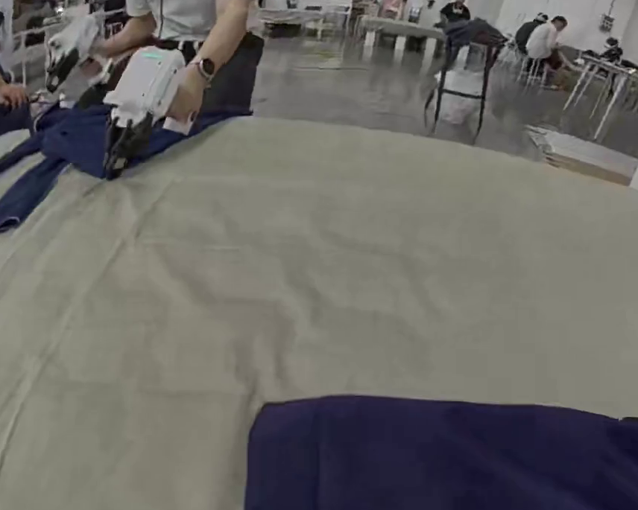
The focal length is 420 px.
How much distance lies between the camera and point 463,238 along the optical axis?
0.563 meters

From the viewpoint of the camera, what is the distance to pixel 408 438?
287 mm

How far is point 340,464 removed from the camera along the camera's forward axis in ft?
0.899

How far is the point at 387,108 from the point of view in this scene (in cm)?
324.2

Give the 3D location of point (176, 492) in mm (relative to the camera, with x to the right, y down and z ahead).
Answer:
(-115, 159, 270)

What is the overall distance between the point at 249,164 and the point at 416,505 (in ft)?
2.029

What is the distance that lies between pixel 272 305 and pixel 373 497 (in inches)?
8.99

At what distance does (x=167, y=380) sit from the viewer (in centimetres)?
35.5

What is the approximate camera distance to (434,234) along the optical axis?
564mm

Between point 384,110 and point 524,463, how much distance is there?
3174 mm

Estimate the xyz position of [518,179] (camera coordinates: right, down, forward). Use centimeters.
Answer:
(38.4, -16.5, 78.4)

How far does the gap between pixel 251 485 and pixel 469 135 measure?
2979mm

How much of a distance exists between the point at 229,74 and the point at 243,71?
61 millimetres

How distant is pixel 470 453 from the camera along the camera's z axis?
0.889ft

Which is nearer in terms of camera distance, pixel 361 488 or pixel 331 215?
pixel 361 488

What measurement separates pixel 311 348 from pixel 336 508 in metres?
0.162

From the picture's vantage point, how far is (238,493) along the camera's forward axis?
0.270 m

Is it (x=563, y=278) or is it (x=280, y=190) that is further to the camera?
(x=280, y=190)

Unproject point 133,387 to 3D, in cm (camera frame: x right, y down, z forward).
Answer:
(-17.0, 10.3, 34.9)

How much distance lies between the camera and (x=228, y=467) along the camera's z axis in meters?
0.287

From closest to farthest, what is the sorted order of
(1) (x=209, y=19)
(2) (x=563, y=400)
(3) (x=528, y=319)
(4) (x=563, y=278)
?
(2) (x=563, y=400) < (3) (x=528, y=319) < (4) (x=563, y=278) < (1) (x=209, y=19)

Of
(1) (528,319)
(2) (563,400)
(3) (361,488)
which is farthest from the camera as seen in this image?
(1) (528,319)
